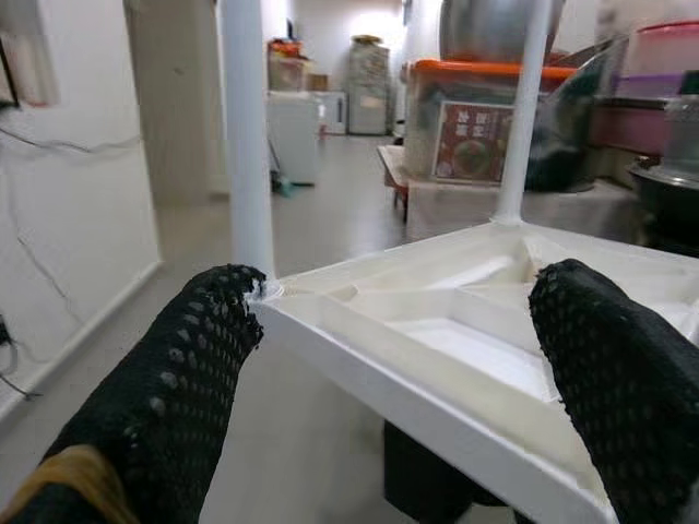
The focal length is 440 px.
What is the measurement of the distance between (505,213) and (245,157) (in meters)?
0.518

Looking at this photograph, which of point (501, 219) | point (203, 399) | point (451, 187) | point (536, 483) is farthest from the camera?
point (451, 187)

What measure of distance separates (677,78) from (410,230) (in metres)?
0.693

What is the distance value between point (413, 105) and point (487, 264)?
639 millimetres

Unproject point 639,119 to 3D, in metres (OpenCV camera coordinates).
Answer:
(0.677, -0.322, 1.048)

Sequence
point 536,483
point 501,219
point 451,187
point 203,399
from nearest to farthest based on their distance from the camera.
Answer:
point 203,399 < point 536,483 < point 501,219 < point 451,187

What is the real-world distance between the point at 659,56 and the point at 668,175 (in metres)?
0.387

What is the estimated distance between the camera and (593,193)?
1.108 metres

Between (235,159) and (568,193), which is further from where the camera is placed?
(568,193)

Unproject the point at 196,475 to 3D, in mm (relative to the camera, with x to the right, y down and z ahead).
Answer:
(-24, 34, 68)

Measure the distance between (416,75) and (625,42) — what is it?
479 mm

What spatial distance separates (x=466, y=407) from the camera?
0.259m

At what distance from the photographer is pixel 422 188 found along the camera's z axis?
105.4cm

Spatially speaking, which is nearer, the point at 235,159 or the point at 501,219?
the point at 235,159

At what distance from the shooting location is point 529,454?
0.741ft

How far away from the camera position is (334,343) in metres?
0.314

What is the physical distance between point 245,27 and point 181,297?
0.305 m

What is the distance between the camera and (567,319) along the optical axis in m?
0.084

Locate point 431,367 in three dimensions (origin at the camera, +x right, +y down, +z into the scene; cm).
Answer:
(5.2, 7.1, 28.5)

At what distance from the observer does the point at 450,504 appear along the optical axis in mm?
841

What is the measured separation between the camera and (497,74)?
99.5cm

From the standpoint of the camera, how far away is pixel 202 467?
0.229 ft
